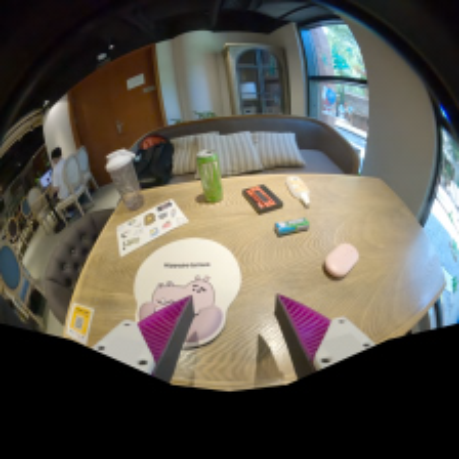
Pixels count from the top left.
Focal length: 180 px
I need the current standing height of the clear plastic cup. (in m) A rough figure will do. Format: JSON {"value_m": 0.20}
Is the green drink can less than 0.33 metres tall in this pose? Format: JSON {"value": true}
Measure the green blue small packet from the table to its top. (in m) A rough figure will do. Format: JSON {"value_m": 0.02}
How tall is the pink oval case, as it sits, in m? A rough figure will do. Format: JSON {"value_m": 0.02}
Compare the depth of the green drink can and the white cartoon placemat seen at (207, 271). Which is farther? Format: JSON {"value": "green drink can"}
